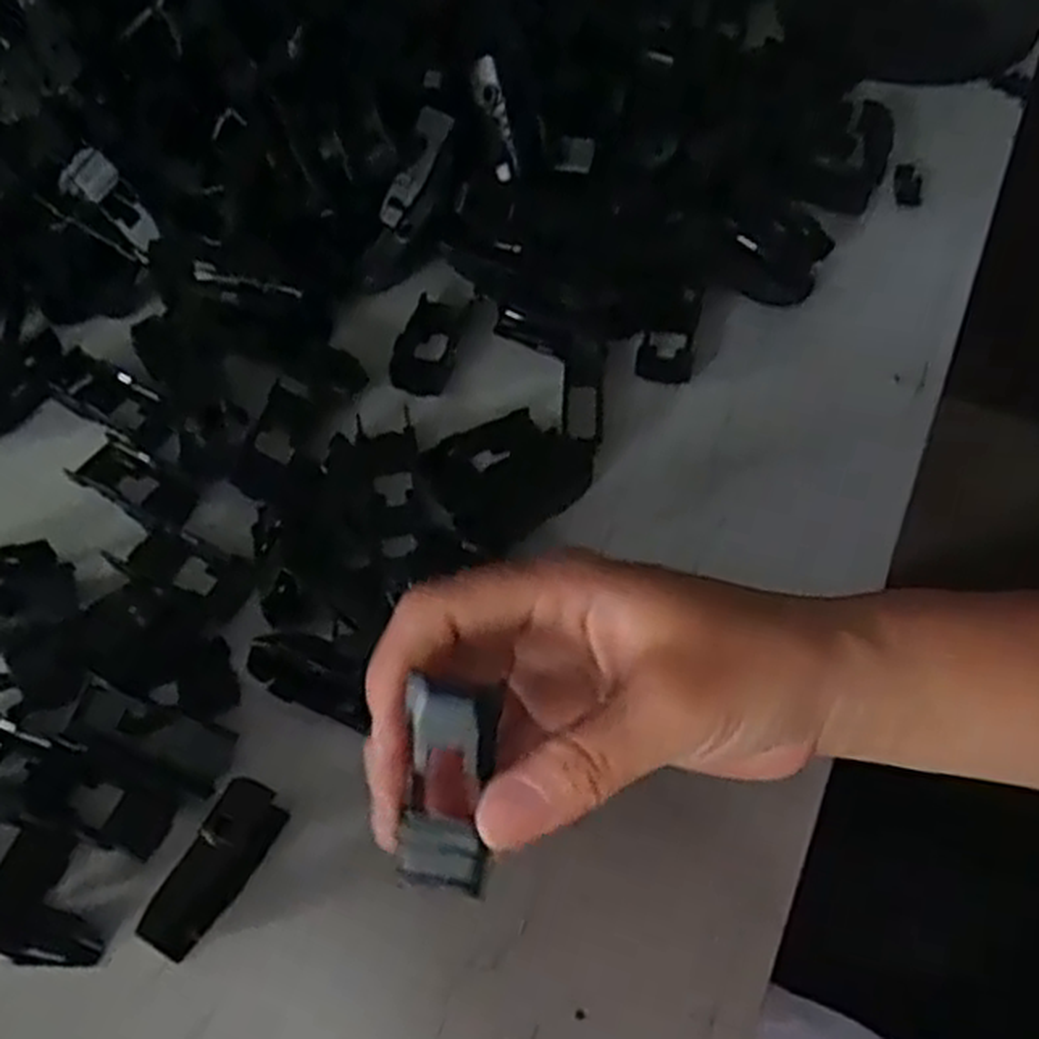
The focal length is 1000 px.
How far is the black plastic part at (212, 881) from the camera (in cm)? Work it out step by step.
Edge pixels: (270, 788), (160, 953)
Real size ~ 6.1 cm
Size in pixels = sqrt((270 - 160)**2 + (953 - 788)**2) = 198 px
Depth = focal length * real size / size in pixels = 1000 * 6.1 / 198 = 30.8 cm
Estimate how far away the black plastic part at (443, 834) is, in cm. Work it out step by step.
Edge pixels: (454, 685), (440, 886)
Real size ~ 4.8 cm
Size in pixels = sqrt((454 - 440)**2 + (886 - 685)**2) = 201 px
Depth = focal length * real size / size in pixels = 1000 * 4.8 / 201 = 23.9 cm
